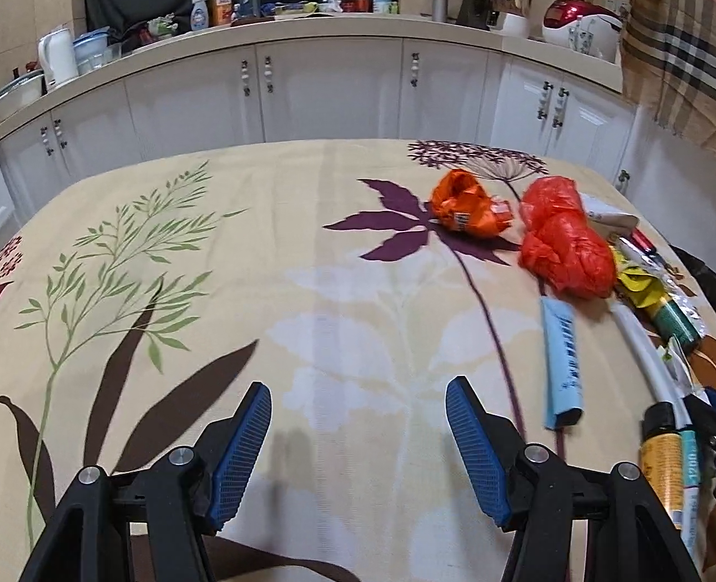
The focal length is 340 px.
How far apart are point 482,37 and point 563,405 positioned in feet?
3.76

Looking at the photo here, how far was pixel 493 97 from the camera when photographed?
984 mm

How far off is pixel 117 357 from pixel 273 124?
1.00 metres

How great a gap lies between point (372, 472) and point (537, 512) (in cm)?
8.1

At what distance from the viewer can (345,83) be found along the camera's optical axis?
2.990ft

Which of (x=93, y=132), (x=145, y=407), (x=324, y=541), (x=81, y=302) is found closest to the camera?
(x=324, y=541)

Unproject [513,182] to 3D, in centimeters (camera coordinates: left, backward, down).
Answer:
(-15.3, -30.0, -10.8)

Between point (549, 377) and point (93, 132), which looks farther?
point (93, 132)

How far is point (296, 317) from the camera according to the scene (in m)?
0.18

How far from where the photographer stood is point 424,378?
15.2cm

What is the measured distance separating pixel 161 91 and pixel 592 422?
47.22 inches

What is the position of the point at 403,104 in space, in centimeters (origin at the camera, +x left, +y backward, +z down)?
(-14.9, -98.8, -60.9)

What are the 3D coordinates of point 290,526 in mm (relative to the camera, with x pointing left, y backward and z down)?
(25, -103, 87)

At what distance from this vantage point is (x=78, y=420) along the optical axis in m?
0.12

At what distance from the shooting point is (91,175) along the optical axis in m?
0.90

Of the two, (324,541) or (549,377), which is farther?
(549,377)

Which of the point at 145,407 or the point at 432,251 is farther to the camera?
the point at 432,251

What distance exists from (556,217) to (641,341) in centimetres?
9.5

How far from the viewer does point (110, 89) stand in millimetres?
726

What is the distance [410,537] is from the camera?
0.10 metres

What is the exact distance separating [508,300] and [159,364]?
0.647ft

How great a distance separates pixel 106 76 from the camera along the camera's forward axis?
68.3cm

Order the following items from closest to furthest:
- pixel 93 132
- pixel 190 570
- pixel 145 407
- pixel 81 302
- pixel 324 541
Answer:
1. pixel 190 570
2. pixel 324 541
3. pixel 145 407
4. pixel 81 302
5. pixel 93 132
